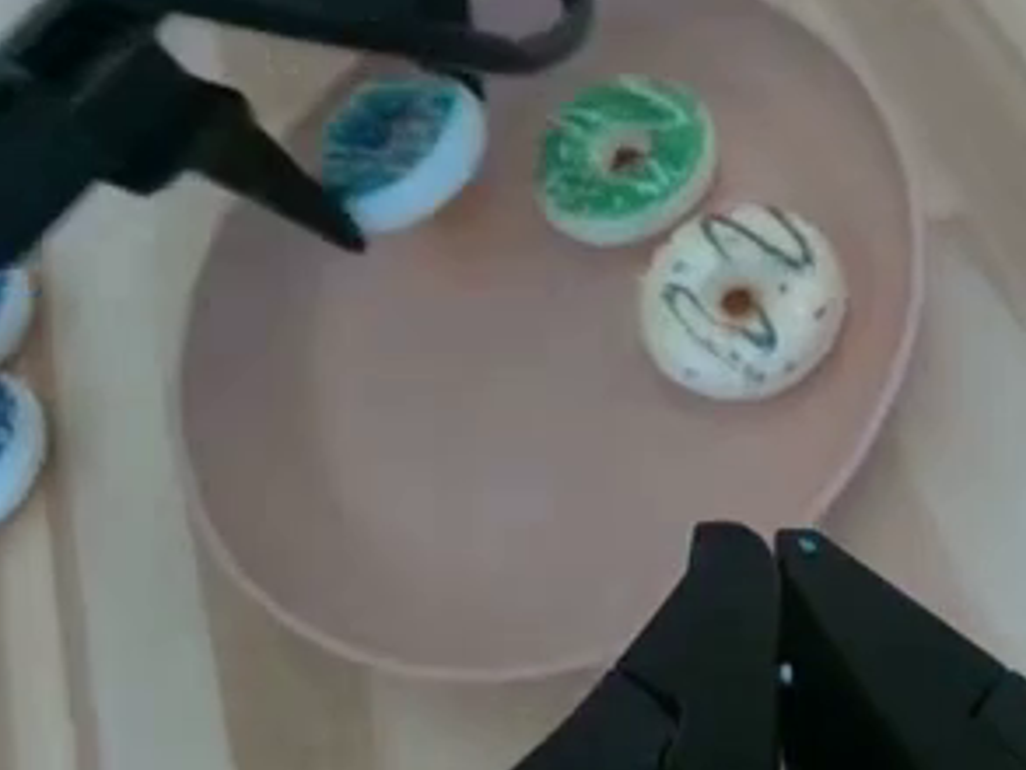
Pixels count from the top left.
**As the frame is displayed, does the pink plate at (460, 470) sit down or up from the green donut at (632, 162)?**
down

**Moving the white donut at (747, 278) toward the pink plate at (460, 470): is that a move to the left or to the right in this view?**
left

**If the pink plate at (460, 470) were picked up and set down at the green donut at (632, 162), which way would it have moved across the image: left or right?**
right

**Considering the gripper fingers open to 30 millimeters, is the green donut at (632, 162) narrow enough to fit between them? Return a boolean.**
False

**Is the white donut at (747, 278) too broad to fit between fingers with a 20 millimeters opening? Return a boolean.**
True

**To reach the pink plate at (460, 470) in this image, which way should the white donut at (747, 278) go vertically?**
down

